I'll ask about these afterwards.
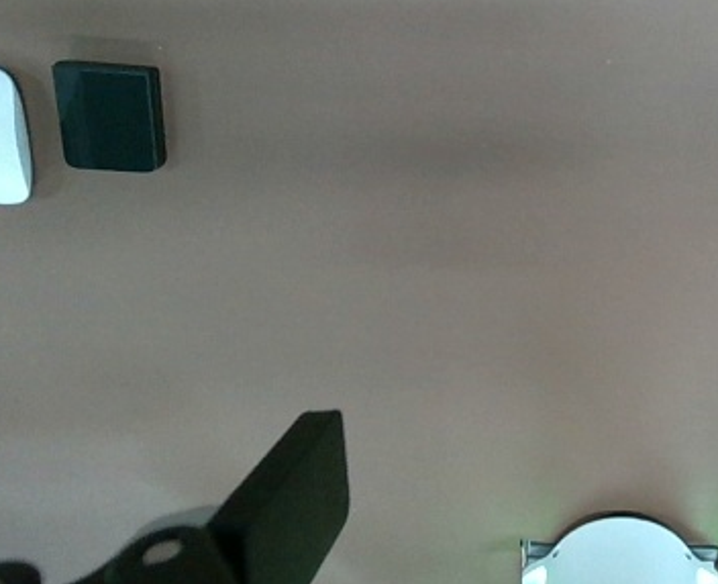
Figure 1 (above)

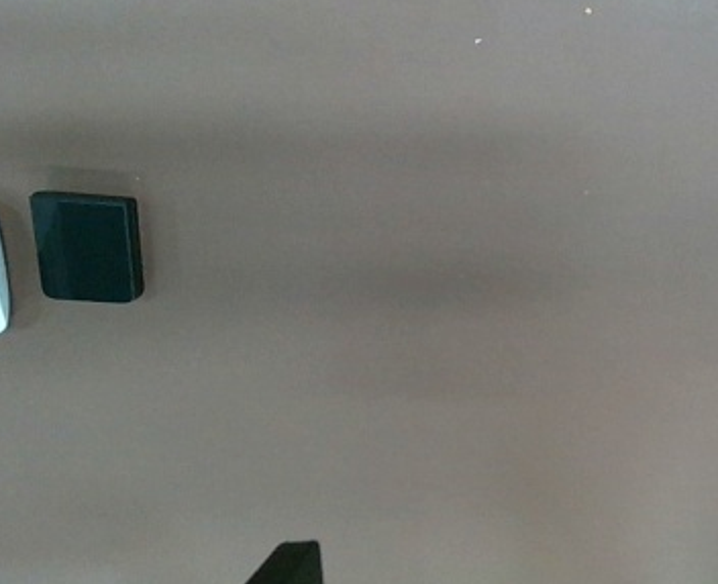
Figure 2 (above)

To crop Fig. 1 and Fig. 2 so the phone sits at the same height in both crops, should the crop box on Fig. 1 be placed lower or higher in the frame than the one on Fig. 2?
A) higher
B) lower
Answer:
A)
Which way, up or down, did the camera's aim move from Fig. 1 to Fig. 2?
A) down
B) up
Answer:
B)
